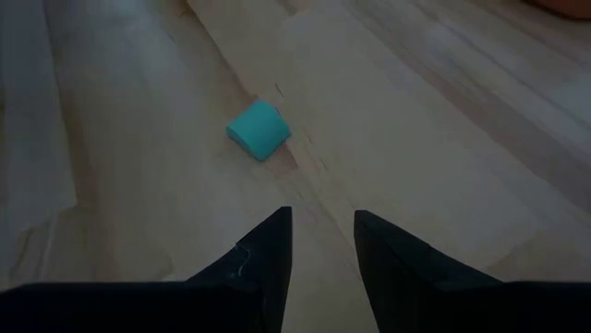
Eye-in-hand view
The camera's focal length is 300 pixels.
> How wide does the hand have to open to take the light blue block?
Approximately 3.1 cm.
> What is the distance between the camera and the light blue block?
It's about 19.3 cm away.
